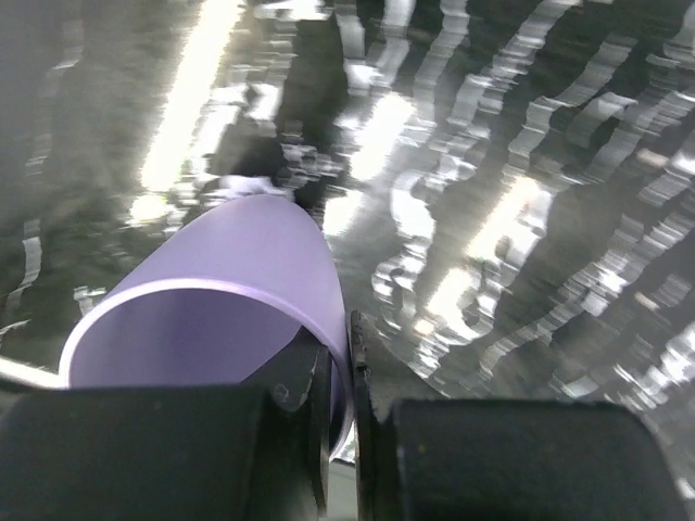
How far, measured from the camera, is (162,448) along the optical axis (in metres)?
0.03

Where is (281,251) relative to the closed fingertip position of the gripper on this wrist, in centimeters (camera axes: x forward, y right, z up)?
(-3.0, -1.7, 2.3)

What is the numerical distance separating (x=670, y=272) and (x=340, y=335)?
0.768ft

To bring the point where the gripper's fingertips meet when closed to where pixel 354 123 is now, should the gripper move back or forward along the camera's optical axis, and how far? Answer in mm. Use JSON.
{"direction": "forward", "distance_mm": 40}

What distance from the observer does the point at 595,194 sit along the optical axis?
217mm

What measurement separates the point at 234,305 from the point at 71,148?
0.336 ft

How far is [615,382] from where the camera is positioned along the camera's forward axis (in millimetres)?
285

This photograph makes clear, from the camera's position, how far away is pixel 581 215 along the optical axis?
22.2cm

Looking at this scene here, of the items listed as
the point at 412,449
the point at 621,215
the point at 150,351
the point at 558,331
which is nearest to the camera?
the point at 412,449

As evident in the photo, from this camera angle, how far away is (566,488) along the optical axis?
0.03 meters

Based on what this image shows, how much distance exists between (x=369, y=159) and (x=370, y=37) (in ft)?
0.17

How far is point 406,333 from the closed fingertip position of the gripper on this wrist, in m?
0.11

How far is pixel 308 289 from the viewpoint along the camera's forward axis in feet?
0.36

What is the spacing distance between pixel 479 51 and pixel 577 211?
99 mm

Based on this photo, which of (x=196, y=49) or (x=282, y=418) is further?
(x=196, y=49)

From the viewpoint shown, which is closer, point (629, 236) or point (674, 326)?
point (629, 236)

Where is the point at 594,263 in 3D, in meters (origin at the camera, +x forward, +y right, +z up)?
(0.237, 0.139, 0.001)

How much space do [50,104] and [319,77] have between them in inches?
4.41

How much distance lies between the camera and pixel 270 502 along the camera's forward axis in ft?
0.12

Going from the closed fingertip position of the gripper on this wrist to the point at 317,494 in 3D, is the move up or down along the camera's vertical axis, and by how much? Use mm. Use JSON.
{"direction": "down", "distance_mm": 20}

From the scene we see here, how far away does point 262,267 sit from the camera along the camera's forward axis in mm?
105

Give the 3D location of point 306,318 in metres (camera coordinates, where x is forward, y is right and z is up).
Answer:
(0.099, -0.010, -0.013)

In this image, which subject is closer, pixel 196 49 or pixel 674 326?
pixel 196 49

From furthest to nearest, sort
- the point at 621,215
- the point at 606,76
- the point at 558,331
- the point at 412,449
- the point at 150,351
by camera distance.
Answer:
the point at 558,331, the point at 621,215, the point at 606,76, the point at 150,351, the point at 412,449

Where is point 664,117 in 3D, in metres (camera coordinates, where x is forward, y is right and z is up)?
(0.201, 0.152, 0.071)

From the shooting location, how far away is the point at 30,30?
161 mm

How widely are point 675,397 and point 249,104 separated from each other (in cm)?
34.3
